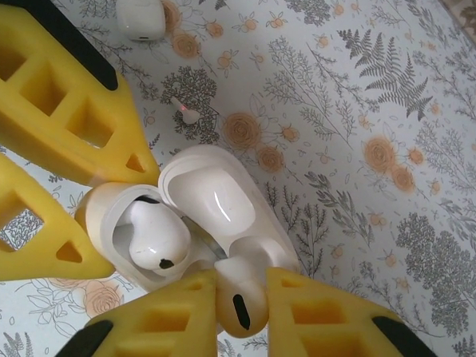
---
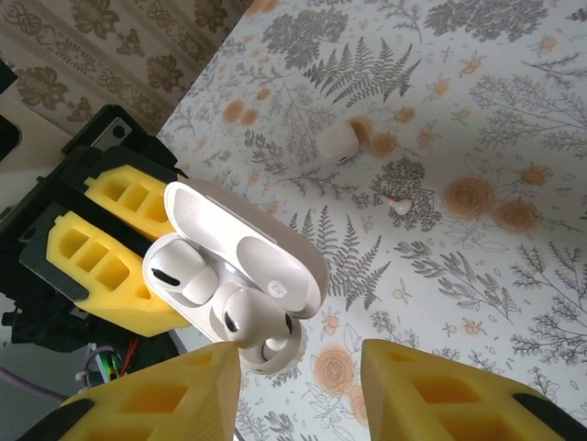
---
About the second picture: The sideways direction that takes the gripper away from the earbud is right.
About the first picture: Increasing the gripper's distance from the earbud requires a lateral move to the right.
